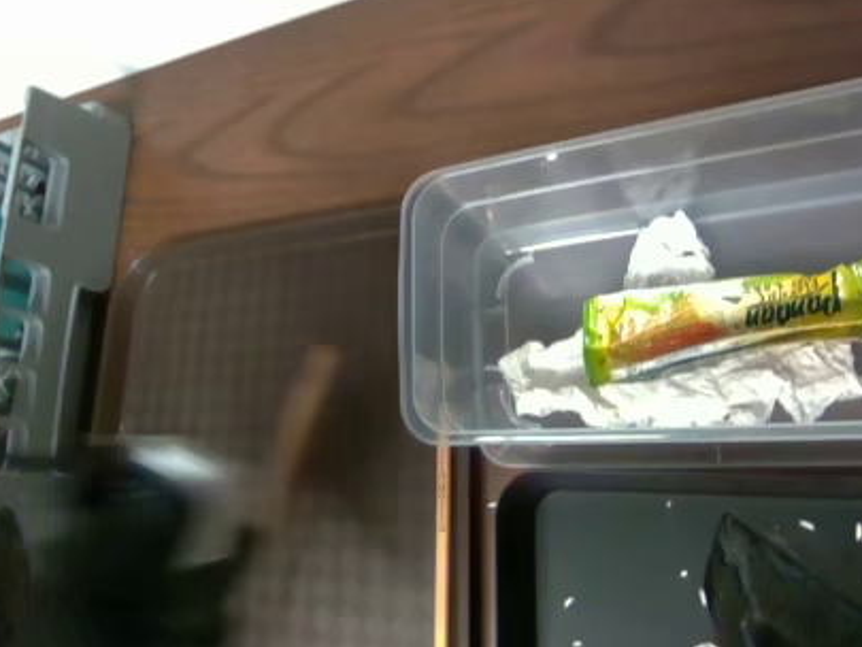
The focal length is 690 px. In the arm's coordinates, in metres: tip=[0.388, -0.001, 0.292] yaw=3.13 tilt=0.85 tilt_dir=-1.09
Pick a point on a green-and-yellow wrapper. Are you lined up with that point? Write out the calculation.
Green-and-yellow wrapper: at (654, 328)
Where the gripper would land if it went straight down: (642, 539)
Error right in the picture: about 0.020 m
Error up in the picture: about 0.097 m
Picture right, in the arm's axes = (cos(yaw), sin(yaw)) = (cos(3.13), sin(3.13)) = (-1.000, 0.012)
Picture up, in the arm's axes = (-sin(yaw), cos(yaw)) = (-0.012, -1.000)
Move = error right * picture right + error up * picture up = 0.020 * (-1.000, 0.012) + 0.097 * (-0.012, -1.000) = (-0.021, -0.097) m
Target = tip + move = (0.388, -0.001) + (-0.021, -0.097) = (0.367, -0.098) m
Length of the move = sqrt((-0.021)^2 + (-0.097)^2) = 0.099 m
Lined up (within 0.02 m)? 0.099 >= 0.02, so no
